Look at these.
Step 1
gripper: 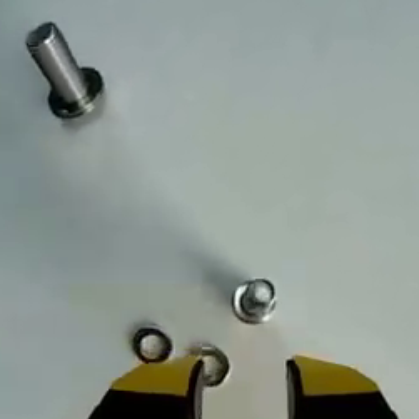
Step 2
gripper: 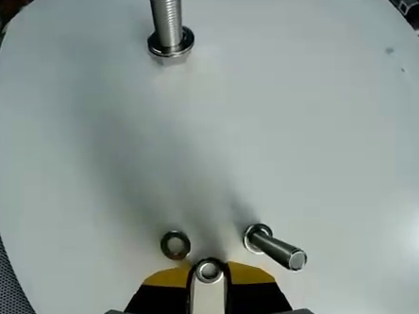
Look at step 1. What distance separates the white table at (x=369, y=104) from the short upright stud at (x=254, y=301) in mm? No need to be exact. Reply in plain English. ~133 mm
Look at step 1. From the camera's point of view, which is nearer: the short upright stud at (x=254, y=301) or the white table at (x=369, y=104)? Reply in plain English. The short upright stud is nearer the lens.
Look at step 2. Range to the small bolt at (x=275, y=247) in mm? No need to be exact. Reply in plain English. About 79 mm from the camera.
